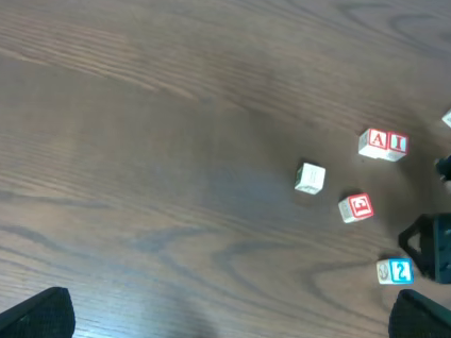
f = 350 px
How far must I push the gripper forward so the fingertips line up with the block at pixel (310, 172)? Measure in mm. 348 mm
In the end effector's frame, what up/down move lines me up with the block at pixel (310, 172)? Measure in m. down: 0.116 m
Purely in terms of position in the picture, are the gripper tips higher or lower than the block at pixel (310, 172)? lower
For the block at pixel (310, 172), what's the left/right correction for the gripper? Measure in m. right: 0.107 m
